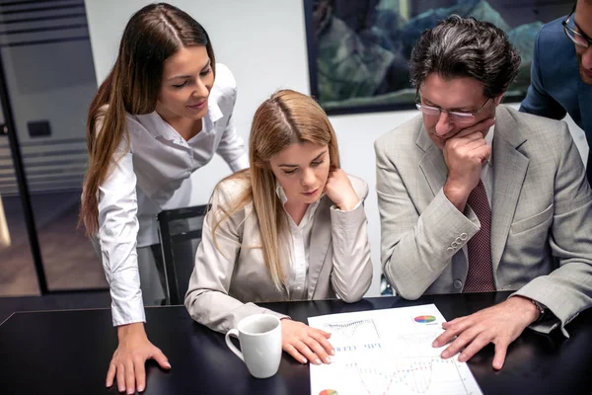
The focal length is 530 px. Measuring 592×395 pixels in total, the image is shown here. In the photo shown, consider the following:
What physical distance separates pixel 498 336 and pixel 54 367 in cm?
99

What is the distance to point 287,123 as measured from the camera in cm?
137

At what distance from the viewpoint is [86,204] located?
150 cm

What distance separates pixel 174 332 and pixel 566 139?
1.14 m

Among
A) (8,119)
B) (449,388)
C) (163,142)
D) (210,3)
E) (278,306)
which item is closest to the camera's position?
(449,388)

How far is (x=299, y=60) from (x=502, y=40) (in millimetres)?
1572

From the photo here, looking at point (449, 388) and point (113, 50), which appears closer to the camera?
point (449, 388)

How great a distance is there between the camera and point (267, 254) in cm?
147

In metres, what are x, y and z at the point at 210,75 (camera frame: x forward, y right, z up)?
(1.61, -0.26, 0.37)

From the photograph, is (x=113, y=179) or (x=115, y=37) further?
(x=115, y=37)

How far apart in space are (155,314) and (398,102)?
1837 millimetres

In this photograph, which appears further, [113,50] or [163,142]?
[113,50]

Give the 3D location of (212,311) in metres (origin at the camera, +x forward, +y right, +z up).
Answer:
(1.29, -0.20, -0.28)

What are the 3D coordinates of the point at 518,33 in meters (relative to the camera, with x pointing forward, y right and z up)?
(2.62, 1.09, 0.81)

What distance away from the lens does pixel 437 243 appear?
4.34 ft

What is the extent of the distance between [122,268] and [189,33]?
0.68 meters

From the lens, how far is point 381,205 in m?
1.55

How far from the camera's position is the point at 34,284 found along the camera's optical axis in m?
3.53

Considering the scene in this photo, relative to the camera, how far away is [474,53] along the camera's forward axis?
1282 millimetres

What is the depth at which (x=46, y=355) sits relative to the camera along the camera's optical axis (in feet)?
4.18

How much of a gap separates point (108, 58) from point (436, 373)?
8.10 ft

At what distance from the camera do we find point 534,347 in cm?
110

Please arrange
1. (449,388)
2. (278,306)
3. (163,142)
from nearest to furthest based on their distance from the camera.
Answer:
(449,388) < (278,306) < (163,142)
